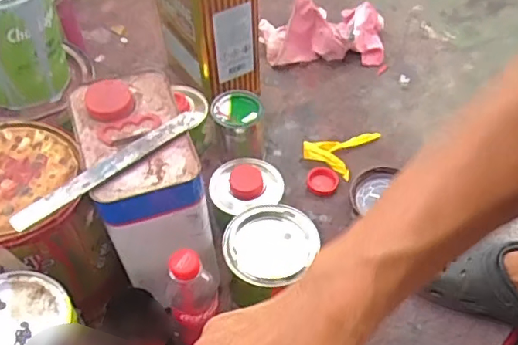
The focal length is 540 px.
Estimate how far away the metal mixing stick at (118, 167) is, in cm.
52.0
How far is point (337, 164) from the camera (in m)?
0.852
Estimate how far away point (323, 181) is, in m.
0.820
